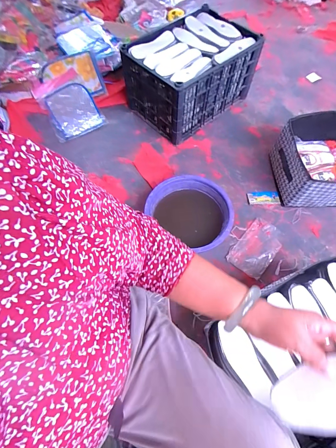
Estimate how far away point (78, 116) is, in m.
1.273
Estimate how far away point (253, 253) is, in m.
0.918
